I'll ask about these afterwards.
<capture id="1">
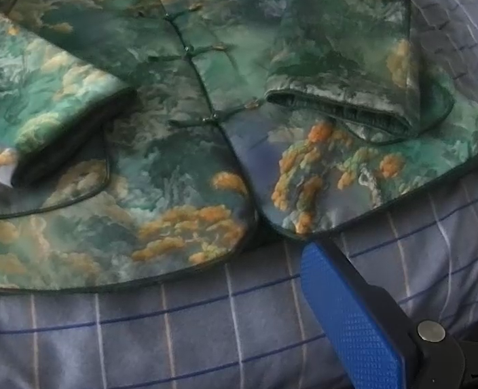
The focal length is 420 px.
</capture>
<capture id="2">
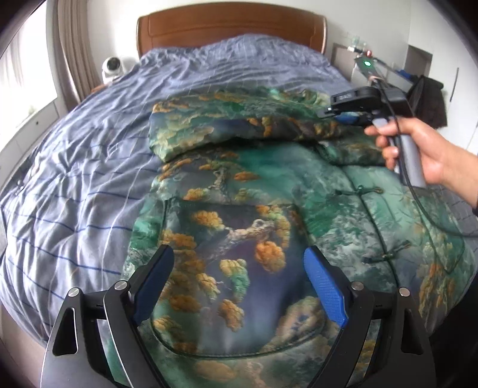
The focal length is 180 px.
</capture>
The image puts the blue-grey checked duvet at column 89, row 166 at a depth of 26.6 centimeters.
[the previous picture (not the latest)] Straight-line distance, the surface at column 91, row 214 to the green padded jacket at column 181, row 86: 15.6 centimeters.
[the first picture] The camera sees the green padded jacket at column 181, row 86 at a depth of 39.1 centimeters.
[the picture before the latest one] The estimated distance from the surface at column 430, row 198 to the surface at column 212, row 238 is 20.9 centimeters.
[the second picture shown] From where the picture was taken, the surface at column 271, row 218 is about 17.5 centimeters away.
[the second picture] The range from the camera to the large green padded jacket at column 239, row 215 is 17.9 centimeters.
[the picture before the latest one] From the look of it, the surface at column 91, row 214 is 30.6 centimeters from the camera.
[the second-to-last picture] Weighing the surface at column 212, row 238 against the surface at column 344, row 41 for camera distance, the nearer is the surface at column 212, row 238.
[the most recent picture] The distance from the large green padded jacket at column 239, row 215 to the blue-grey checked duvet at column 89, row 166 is 30.1 centimeters.
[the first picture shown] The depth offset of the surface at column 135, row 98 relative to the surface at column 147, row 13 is -10.3 centimeters.
